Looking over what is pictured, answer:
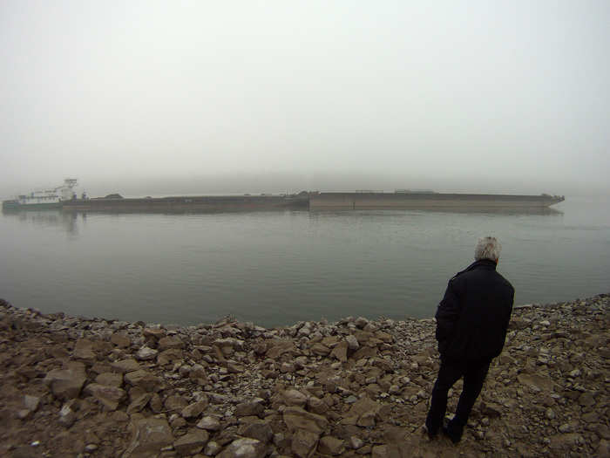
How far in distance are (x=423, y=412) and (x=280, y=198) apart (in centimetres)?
6523

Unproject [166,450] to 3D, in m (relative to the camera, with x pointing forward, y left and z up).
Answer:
(2.47, 1.00, -1.61)

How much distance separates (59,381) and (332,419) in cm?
252

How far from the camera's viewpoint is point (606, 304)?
21.9 ft

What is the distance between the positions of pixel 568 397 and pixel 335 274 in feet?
29.8

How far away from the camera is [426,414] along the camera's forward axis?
9.80 feet

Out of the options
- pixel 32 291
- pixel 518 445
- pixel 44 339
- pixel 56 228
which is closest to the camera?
pixel 518 445

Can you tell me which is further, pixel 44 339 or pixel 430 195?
pixel 430 195

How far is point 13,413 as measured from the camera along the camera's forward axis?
2.79m

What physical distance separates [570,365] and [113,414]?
4.48 metres

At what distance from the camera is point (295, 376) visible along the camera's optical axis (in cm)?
383

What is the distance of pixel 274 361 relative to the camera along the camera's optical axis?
13.8ft

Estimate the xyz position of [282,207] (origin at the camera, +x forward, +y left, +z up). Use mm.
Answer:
(66750, 4350, 4265)

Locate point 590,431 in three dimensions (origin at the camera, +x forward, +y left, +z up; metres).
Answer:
(2.63, -2.20, -1.56)

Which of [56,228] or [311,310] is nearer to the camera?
[311,310]

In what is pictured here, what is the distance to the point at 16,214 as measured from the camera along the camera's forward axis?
63531mm

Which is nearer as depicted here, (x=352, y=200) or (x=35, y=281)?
(x=35, y=281)

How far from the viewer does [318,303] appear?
891cm

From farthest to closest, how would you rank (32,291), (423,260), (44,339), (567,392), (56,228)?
1. (56,228)
2. (423,260)
3. (32,291)
4. (44,339)
5. (567,392)

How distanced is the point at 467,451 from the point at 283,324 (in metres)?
5.30

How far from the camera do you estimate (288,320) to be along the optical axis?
7711 millimetres

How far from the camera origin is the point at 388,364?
394cm

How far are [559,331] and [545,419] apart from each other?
2.30 meters
